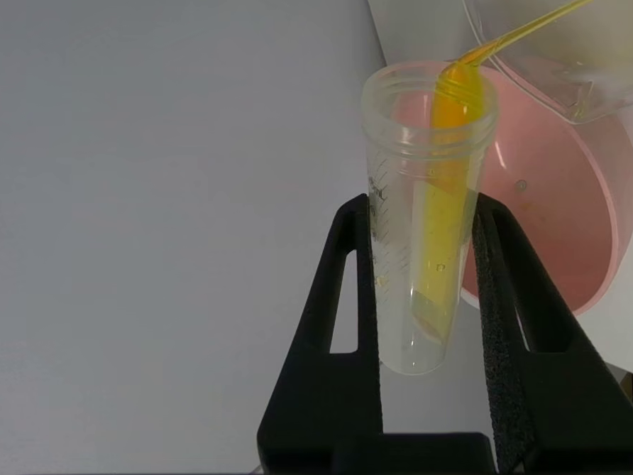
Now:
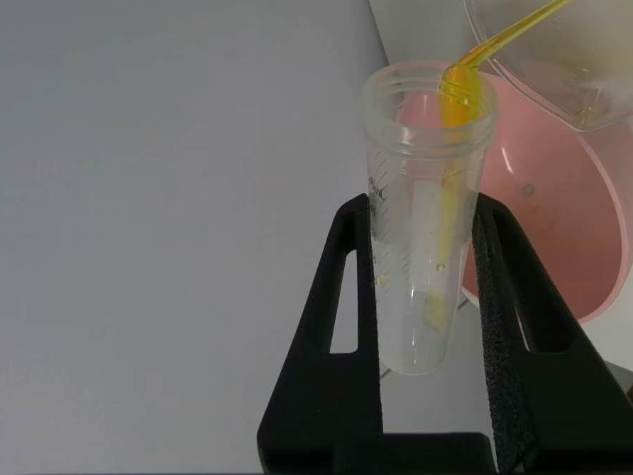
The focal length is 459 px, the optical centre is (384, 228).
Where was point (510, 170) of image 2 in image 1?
[503, 166]
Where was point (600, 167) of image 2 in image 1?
[592, 161]
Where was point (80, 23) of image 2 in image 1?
[72, 7]
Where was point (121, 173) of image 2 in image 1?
[113, 160]
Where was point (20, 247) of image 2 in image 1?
[9, 232]
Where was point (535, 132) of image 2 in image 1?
[529, 127]
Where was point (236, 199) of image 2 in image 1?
[229, 188]
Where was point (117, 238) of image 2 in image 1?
[107, 226]
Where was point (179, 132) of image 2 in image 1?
[172, 120]
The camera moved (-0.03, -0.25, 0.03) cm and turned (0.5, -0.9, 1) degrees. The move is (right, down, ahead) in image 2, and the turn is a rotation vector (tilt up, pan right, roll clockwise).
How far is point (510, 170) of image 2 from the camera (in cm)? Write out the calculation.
Match in image 1: (503, 166)
Lens distortion: small
Without the rotation = (503, 166) rotated by (-0.5, 0.9, -1) degrees = (510, 168)
Disparity in y = 168 − 170 = -2 px, too small to triangulate
Estimated depth ≈ 30.4 cm
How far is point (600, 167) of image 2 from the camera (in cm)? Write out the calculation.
Match in image 1: (592, 161)
Lens distortion: small
Without the rotation = (592, 161) rotated by (-0.5, 0.9, -1) degrees = (599, 161)
Disparity in y = 161 − 167 = -6 px, too small to triangulate
Estimated depth ≈ 17.4 cm
